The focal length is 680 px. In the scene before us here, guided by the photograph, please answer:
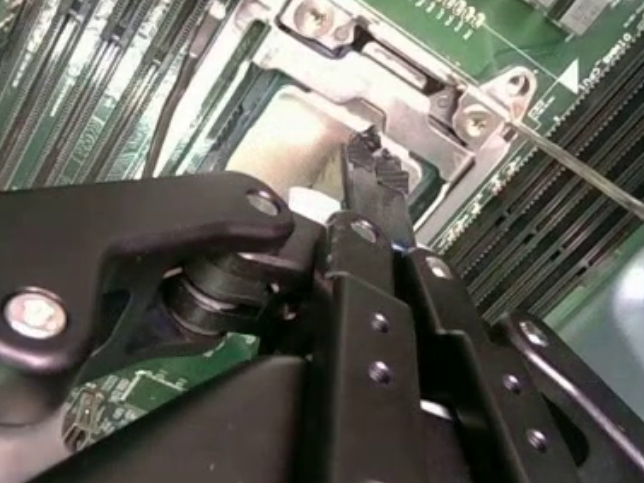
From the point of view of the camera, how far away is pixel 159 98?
158 mm

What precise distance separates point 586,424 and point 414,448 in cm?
4.4

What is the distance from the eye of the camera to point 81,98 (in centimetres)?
15.6

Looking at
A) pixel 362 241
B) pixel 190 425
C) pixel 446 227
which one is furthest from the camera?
pixel 446 227

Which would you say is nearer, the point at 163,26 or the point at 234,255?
the point at 234,255

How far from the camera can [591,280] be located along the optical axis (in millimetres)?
195

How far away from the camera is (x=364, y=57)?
151 millimetres

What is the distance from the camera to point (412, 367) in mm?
89

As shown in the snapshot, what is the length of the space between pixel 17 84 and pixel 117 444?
0.115 metres

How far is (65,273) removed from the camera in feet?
0.250

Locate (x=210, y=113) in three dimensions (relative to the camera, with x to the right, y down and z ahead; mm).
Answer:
(-27, -31, 160)

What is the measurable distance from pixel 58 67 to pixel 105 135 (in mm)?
19

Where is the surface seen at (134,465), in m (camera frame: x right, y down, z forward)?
(-0.018, 0.021, 0.064)

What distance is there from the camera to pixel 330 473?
0.216ft

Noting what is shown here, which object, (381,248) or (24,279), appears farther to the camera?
(381,248)

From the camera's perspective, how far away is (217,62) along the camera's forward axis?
0.154 meters

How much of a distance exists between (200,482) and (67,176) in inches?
4.73

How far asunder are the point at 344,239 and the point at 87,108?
0.260 ft

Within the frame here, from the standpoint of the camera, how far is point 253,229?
0.106 meters

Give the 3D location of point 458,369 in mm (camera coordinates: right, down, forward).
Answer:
(20, 19, 99)

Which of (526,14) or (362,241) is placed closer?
(362,241)

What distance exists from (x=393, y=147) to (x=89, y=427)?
0.133m

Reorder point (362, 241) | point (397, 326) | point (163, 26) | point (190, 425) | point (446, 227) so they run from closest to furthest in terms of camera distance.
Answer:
point (190, 425), point (397, 326), point (362, 241), point (163, 26), point (446, 227)
